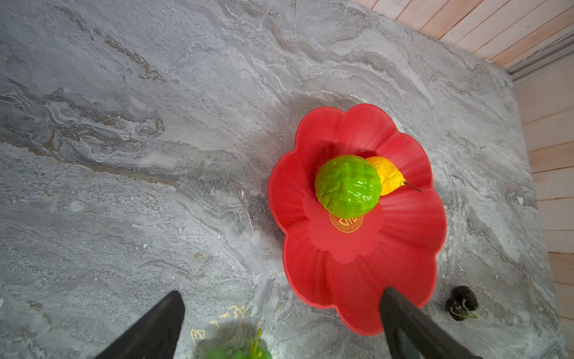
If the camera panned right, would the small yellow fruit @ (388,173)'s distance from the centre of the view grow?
no

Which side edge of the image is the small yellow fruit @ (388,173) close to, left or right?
right

